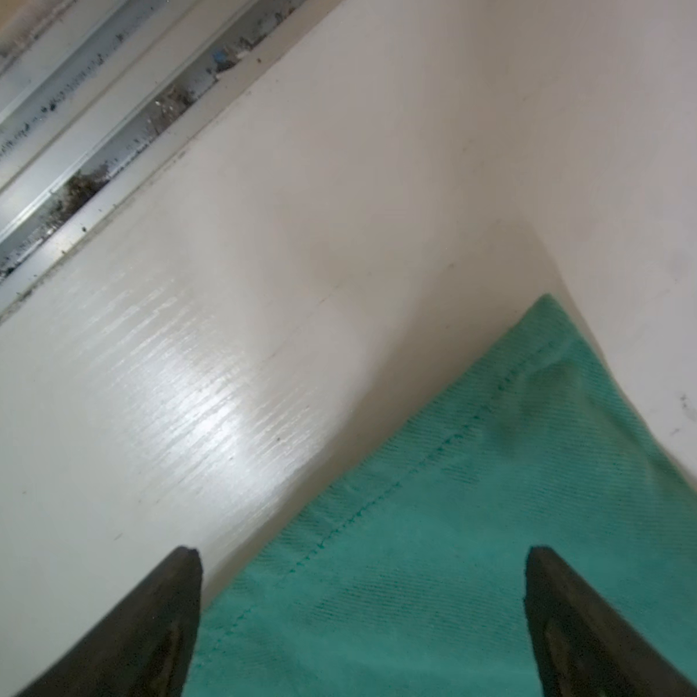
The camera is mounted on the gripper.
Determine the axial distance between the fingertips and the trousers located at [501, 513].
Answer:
Approximately 3.7 cm.
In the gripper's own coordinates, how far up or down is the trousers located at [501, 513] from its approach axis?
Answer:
You'd move 2.4 cm down.
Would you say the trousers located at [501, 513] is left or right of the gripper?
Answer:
I'm going with right.
